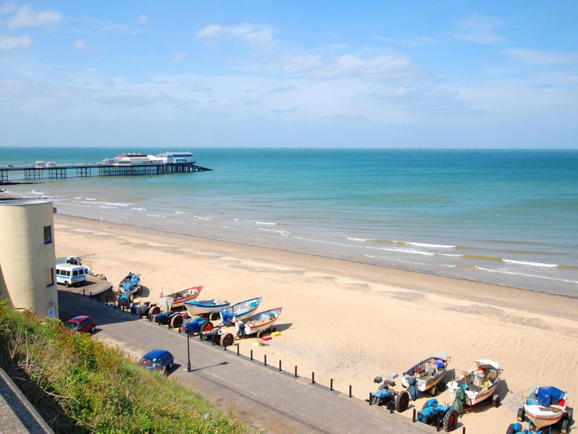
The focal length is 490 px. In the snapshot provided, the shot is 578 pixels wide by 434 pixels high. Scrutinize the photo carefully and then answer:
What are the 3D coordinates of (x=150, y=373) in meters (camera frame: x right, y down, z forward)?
(-4.35, 4.90, 15.51)

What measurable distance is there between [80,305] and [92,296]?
1.94 metres

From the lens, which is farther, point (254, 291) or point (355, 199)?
point (355, 199)

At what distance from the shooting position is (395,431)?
14.3 meters

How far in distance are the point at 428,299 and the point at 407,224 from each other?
25371 mm

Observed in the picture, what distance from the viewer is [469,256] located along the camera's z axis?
40090mm

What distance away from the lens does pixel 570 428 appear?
1607 centimetres

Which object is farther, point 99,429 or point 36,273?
point 36,273

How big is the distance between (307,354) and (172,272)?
1598cm

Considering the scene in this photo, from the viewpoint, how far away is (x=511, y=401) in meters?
17.8

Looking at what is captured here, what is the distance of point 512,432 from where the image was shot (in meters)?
14.9

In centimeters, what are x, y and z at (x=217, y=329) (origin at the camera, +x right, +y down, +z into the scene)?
(-342, 538, 2366)

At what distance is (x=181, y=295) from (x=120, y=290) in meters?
4.08

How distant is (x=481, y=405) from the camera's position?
17.4 m

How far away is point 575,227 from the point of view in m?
50.7

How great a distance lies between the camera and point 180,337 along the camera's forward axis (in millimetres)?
21385

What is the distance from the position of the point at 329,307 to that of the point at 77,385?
1822 cm

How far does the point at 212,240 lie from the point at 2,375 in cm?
3816

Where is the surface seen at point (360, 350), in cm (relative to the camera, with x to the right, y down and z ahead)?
(317, 593, 2188)

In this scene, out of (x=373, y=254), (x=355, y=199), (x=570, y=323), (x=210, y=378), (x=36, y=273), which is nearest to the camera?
(x=210, y=378)

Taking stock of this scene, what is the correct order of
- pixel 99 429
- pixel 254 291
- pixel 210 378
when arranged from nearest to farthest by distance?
pixel 99 429 < pixel 210 378 < pixel 254 291

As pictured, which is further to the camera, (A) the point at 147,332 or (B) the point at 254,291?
(B) the point at 254,291

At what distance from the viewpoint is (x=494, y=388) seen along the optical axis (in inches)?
693
